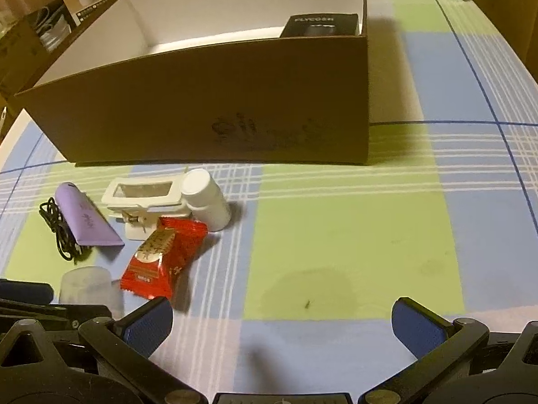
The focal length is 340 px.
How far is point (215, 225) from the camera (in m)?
0.258
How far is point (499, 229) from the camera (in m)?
0.217
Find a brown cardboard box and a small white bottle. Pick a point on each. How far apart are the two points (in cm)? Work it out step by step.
Brown cardboard box: at (183, 68), depth ~ 21.3 cm
Small white bottle: at (203, 196), depth ~ 23.3 cm
Offset across the image ~ 8.9 cm
Depth offset = 23.3 - 21.3 = 2.0 cm
Total distance = sqrt(offset across the image**2 + depth offset**2) = sqrt(8.9**2 + 2.0**2) = 9.1 cm
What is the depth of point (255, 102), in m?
0.234
